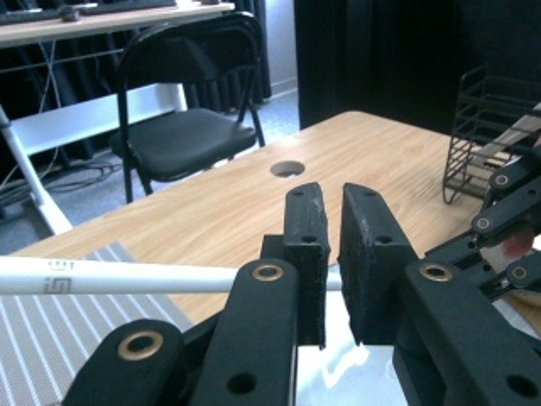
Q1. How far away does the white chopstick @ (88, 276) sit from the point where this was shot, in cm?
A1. ~9.5 centimeters

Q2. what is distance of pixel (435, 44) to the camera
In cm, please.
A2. ~130.5 centimeters

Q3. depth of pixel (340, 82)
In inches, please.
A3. ~60.5 inches

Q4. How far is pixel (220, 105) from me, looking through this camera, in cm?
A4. ~243.2 centimeters

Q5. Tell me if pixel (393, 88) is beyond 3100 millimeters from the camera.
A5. no

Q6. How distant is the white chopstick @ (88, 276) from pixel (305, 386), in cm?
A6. ~18.7 centimeters

